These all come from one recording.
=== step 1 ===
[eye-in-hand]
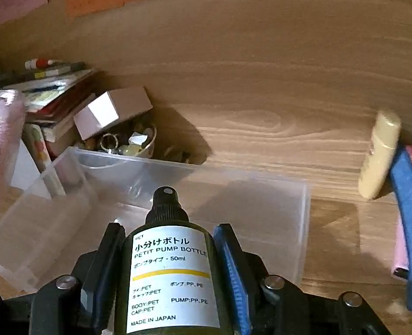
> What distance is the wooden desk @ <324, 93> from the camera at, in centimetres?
27.1
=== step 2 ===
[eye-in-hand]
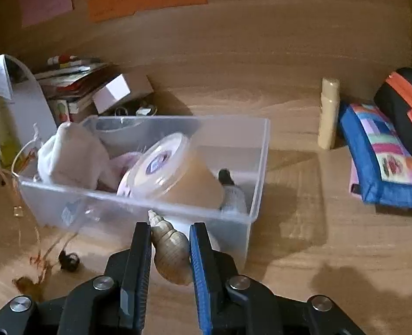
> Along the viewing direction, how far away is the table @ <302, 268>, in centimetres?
22.2
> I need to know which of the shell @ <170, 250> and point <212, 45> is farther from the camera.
point <212, 45>
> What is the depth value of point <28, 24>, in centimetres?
40.5
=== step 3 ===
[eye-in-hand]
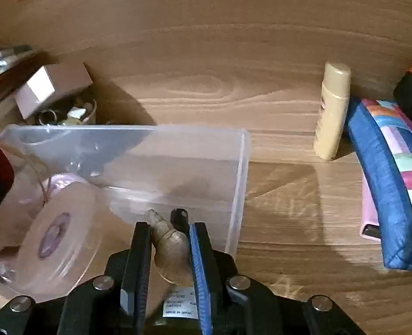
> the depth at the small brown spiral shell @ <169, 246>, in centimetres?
12.2
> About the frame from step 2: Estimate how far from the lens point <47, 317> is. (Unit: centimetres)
6.1
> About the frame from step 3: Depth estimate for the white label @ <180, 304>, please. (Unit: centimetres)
13.0
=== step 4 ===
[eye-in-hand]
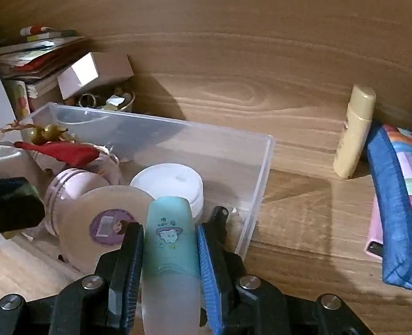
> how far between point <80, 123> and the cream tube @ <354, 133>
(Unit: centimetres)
29.5
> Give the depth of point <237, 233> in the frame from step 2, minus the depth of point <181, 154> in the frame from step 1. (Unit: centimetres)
-16.3
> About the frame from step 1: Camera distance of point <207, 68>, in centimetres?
29.4
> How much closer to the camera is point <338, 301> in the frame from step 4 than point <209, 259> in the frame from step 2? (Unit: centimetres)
2.4
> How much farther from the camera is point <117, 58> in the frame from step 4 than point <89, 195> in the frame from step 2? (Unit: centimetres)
9.3
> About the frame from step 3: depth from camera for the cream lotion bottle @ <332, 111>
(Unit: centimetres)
23.6
